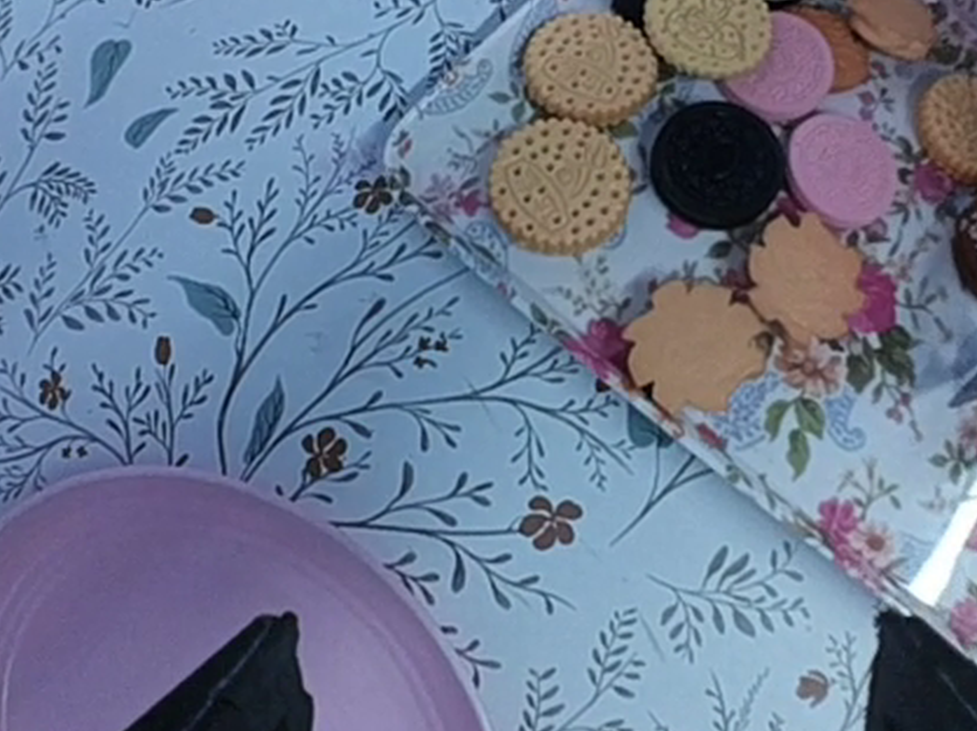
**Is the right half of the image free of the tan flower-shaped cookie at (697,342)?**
No.

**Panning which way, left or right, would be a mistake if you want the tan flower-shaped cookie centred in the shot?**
Left.

